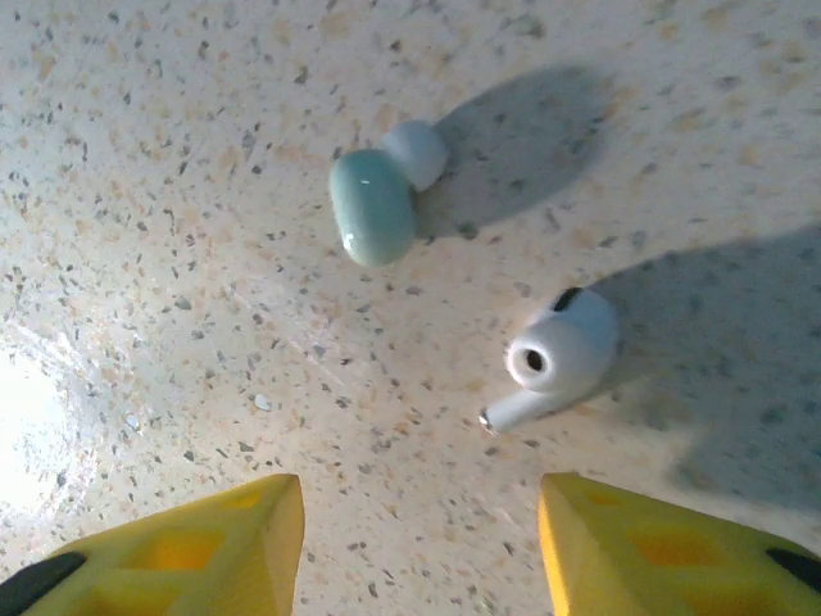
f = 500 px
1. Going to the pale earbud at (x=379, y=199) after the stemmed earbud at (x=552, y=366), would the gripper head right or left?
left
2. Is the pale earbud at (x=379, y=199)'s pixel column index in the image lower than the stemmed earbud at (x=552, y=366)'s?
yes
